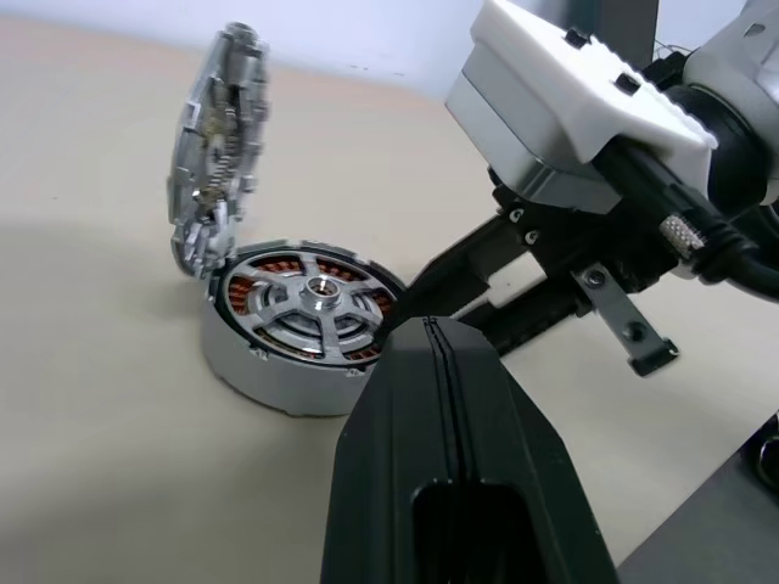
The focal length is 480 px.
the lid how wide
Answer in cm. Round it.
3 cm

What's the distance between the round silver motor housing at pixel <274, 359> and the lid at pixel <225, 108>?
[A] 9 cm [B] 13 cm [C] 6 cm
A

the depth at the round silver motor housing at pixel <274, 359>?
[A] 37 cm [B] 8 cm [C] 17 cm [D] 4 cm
C

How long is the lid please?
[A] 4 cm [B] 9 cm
B

